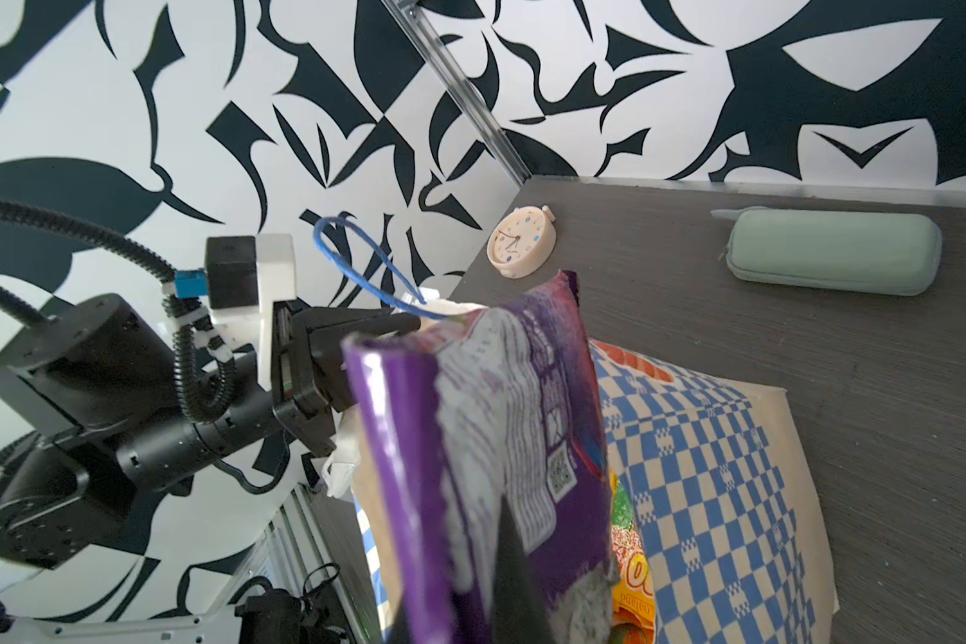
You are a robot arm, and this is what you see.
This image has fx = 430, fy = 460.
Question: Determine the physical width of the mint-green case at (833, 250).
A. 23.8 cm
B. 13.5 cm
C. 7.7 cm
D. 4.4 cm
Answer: C.

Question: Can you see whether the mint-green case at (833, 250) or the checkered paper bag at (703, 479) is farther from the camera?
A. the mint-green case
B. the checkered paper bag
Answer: A.

